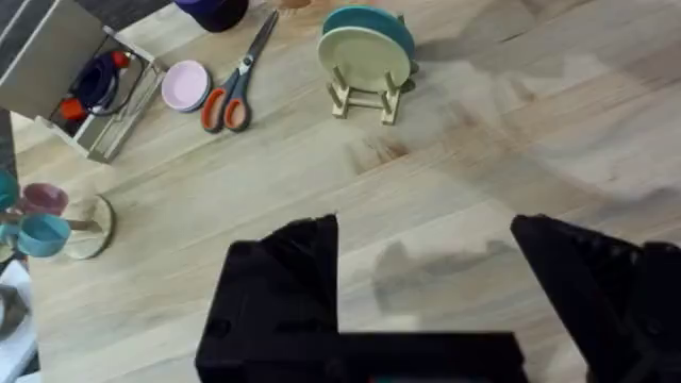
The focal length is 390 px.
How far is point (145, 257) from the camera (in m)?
0.57
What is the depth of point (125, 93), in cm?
59.7
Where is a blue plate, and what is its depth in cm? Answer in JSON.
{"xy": [363, 16], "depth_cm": 42.1}
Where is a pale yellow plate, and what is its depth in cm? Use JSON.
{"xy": [355, 48], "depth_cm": 45.4}
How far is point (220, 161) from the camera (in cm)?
57.1
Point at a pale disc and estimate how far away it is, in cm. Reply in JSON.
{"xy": [88, 240], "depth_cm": 59.5}
